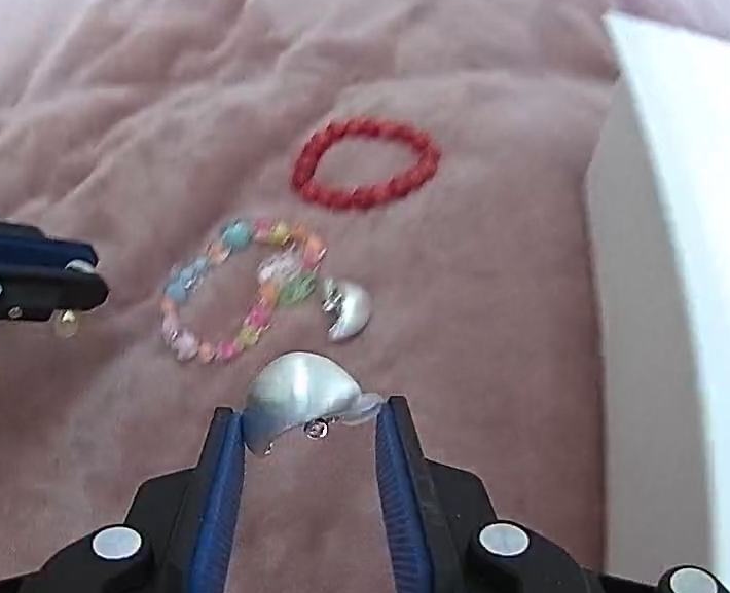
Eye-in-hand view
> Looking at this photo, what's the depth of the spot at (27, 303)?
19.6 centimeters
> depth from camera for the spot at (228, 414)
11.4 centimeters
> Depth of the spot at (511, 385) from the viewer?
24.7 centimeters
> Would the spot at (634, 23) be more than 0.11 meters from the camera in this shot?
Yes
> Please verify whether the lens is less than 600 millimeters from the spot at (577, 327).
Yes
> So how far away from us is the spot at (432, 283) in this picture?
27.4 centimeters
